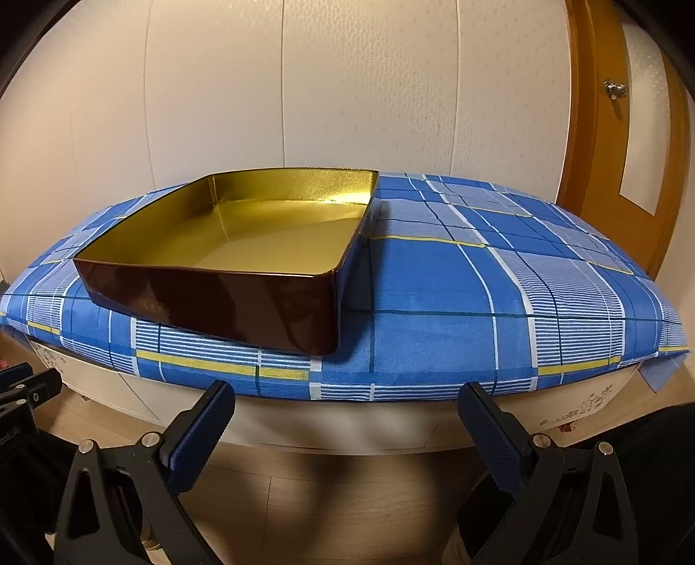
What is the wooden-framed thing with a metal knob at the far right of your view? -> Door
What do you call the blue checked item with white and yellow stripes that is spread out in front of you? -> Tablecloth
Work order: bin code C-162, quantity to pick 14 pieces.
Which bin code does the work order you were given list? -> Bin code C-162
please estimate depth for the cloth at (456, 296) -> Roughly 206 mm
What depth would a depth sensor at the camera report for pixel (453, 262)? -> Roughly 246 mm
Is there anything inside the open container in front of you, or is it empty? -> It is empty.
